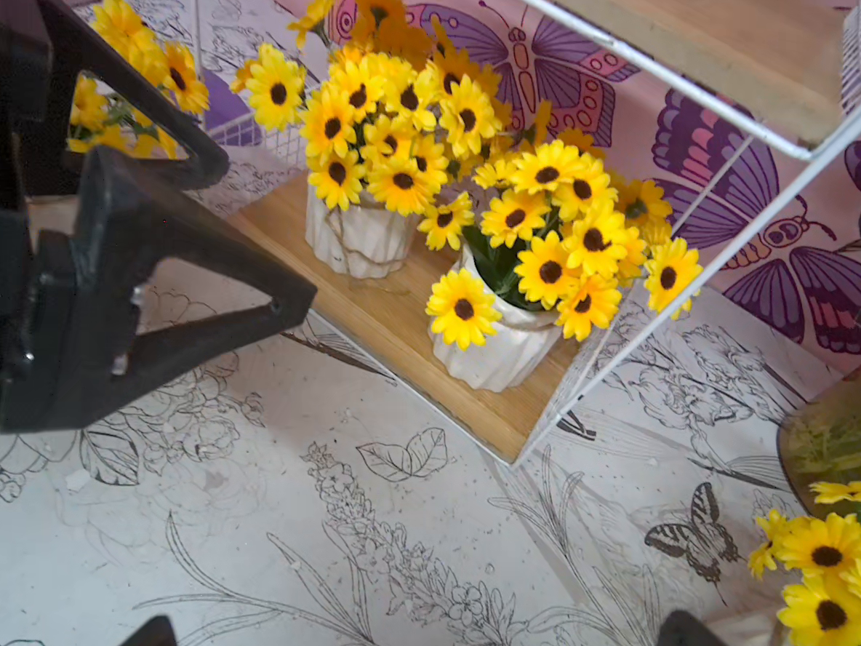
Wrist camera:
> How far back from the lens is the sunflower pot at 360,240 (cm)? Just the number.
36.5
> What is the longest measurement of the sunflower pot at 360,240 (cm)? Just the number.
8.1
